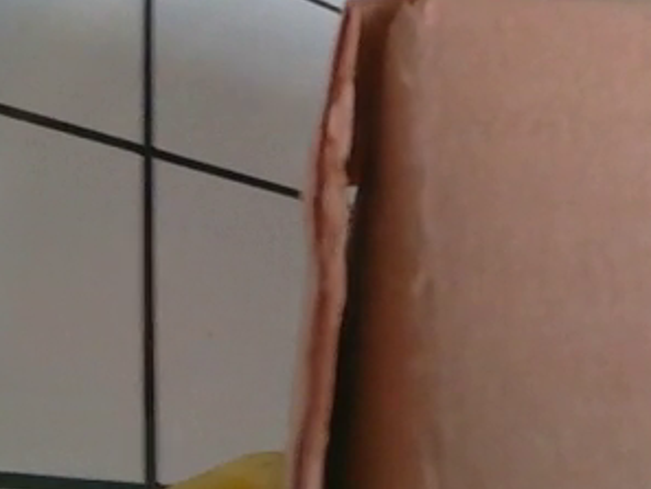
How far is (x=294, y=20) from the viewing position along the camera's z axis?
33.3cm

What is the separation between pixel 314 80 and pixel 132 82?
79 millimetres

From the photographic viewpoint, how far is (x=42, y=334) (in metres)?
0.210

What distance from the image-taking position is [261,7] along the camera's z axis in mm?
325

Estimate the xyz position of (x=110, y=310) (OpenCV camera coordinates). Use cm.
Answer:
(-5.6, 1.7, 22.4)

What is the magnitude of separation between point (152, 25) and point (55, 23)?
0.036m

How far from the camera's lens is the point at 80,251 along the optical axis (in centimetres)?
22.7

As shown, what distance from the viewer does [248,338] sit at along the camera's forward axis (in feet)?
0.810

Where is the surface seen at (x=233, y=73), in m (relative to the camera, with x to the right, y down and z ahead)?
(-0.032, -0.059, 0.296)

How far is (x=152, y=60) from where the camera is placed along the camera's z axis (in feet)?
0.907

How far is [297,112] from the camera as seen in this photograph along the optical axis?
307mm

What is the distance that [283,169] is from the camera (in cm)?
28.9

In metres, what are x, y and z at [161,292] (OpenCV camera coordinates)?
(-0.045, 0.013, 0.236)

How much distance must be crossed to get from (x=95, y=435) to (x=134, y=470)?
0.50 inches

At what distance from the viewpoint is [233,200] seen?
268 mm

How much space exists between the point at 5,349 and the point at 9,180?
0.047 meters
